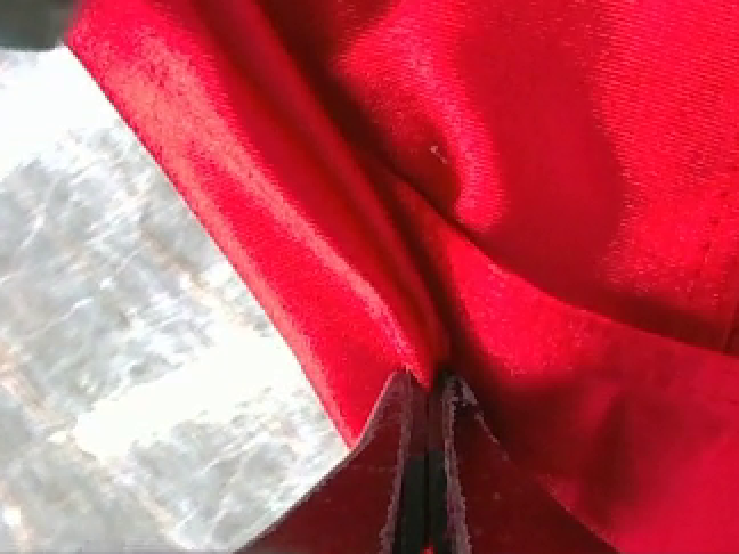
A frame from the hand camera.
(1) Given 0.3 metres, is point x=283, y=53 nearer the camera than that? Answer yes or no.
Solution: Yes
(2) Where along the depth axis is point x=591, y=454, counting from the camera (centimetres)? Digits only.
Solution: 13.6
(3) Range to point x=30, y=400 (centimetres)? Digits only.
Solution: 21.0
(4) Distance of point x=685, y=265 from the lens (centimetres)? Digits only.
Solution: 12.2
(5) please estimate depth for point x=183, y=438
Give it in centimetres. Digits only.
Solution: 19.2
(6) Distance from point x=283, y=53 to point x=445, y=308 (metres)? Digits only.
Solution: 0.045
